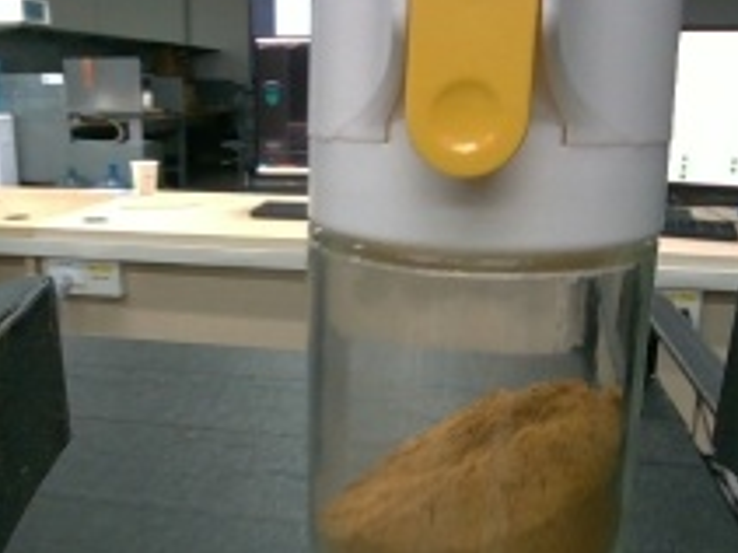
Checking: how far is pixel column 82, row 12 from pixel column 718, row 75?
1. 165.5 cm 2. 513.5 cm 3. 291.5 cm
2

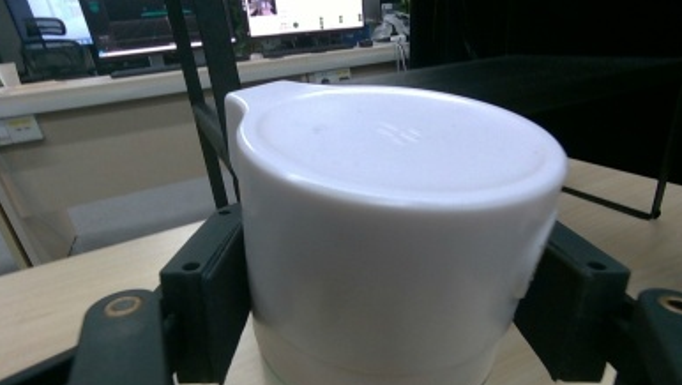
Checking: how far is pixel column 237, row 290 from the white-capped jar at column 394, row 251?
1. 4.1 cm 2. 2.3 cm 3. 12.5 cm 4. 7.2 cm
1

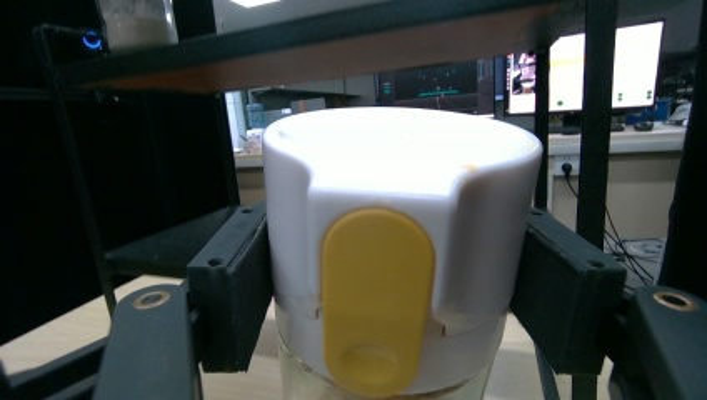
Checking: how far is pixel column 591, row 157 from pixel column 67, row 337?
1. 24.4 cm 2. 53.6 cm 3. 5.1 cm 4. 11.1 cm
2

